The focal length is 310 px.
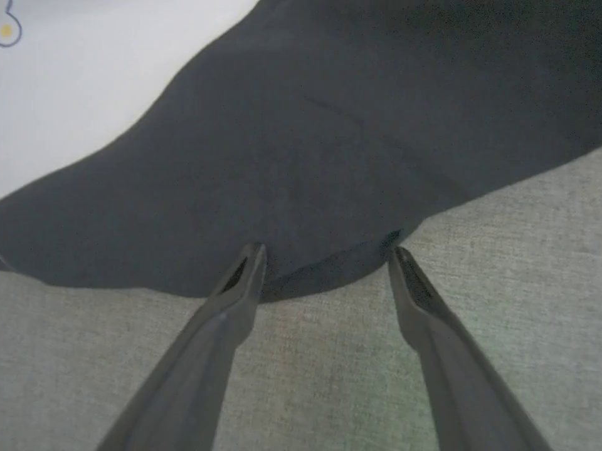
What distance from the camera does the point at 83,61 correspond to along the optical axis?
0.133 meters

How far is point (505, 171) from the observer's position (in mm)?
111

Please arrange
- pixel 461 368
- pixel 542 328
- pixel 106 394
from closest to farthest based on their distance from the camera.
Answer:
pixel 461 368, pixel 542 328, pixel 106 394

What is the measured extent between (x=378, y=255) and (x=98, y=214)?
114mm

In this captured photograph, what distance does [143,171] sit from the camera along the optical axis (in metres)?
0.129

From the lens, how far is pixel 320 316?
11.6 cm

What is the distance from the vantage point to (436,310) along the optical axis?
3.02 inches

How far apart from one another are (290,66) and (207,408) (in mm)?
118

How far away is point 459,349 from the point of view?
0.219 ft

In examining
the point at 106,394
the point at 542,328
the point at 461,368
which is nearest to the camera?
the point at 461,368

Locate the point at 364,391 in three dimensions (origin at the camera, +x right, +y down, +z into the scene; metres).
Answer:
(0.023, 0.059, 0.109)

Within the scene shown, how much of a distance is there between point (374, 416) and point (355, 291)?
0.045 metres

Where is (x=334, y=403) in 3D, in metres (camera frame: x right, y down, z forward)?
(0.012, 0.065, 0.111)

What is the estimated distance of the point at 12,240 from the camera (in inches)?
5.10

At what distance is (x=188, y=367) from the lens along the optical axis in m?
0.065

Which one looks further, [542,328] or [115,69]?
[115,69]

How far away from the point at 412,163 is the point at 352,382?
3.27 inches

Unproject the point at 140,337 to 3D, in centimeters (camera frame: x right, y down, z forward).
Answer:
(-6.4, 4.5, 12.6)

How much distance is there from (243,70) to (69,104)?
0.077 meters

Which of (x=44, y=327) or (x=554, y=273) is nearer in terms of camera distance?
(x=554, y=273)

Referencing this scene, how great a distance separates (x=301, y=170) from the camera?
0.122m

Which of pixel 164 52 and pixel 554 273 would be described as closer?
pixel 554 273
